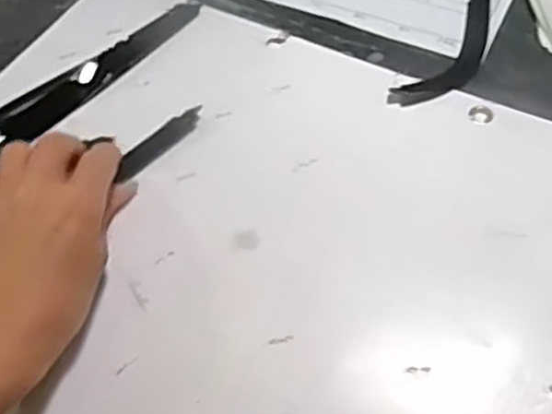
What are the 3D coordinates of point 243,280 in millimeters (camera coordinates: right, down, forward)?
(-17, 42, 414)

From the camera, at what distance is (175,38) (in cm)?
53.8

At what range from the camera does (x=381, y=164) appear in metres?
0.457

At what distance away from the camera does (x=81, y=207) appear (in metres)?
0.392

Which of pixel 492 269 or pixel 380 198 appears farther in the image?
pixel 380 198

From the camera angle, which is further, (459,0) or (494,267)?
(459,0)

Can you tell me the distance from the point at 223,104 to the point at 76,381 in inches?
8.02

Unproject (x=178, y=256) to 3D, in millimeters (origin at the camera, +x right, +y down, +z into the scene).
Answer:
(-55, 29, 429)

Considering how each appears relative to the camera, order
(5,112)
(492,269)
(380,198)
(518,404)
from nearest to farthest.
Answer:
(518,404) → (492,269) → (380,198) → (5,112)

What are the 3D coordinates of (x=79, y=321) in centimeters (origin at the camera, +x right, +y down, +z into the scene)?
(-9.9, 5.9, 38.6)

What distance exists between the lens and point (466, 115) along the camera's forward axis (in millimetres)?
474

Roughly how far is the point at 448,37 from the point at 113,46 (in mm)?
241

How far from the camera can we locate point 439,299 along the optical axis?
39.2cm

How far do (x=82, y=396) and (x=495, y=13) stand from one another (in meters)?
0.393

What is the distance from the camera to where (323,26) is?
54.1 cm

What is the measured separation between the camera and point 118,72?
0.517m

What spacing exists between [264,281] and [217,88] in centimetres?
16.0

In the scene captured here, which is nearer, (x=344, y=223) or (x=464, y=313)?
(x=464, y=313)

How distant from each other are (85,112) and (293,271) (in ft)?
0.627

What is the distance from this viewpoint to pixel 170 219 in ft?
1.453

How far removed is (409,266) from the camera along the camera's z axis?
0.407 m

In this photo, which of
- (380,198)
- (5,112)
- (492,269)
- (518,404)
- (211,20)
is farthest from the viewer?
(211,20)

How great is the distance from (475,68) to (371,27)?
3.41 inches
